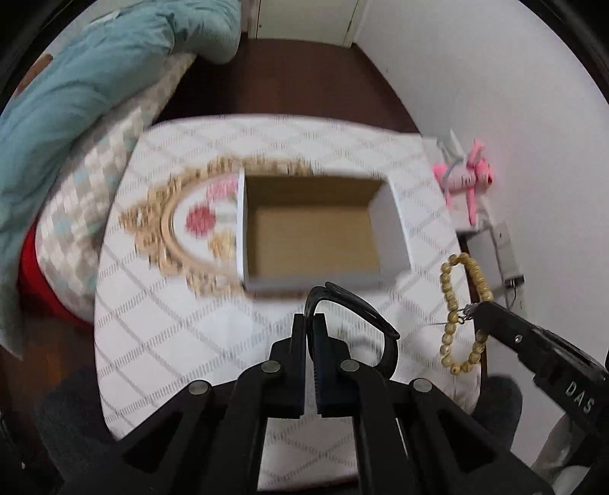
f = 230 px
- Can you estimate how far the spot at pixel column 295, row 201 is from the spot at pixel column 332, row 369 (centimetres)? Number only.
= 24.2
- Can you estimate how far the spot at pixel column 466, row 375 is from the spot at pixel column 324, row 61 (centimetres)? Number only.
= 190.7
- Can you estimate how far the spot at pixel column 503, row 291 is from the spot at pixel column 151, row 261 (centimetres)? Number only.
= 99.8
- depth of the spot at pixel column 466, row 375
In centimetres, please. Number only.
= 27.3
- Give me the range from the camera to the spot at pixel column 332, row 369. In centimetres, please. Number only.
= 8.5
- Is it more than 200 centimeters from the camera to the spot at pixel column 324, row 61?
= No.
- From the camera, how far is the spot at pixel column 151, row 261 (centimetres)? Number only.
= 25.0
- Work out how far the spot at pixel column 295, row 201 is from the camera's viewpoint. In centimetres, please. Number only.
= 29.6
